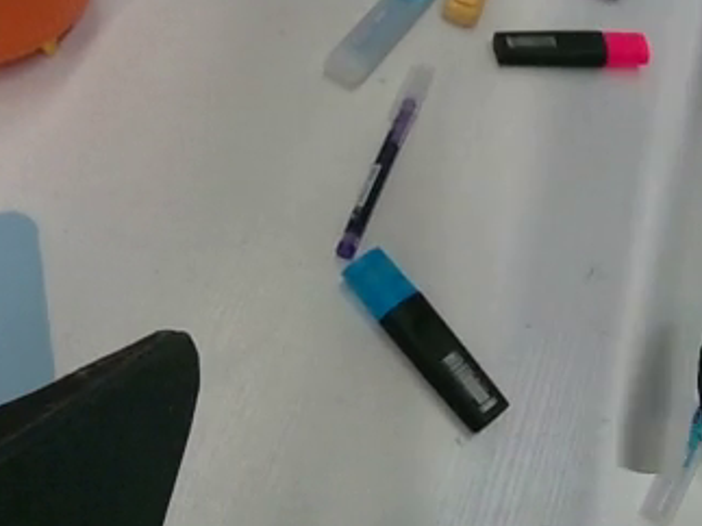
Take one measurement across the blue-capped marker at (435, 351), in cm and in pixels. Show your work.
Actual size ≈ 10.3 cm
Edge pixels: (359, 259), (492, 420)
Size in the image = √((492 − 359)² + (420 − 259)²) = 209 px
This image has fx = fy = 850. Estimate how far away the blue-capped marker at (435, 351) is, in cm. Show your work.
Depth = focal length × actual size ÷ size in the image = 850 × 10.3 ÷ 209 = 41.9 cm
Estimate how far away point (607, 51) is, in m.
0.55
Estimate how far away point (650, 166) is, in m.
0.53
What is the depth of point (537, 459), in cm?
41.6
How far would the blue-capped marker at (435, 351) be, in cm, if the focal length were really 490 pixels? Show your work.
Depth = focal length × actual size ÷ size in the image = 490 × 10.3 ÷ 209 = 24.1 cm
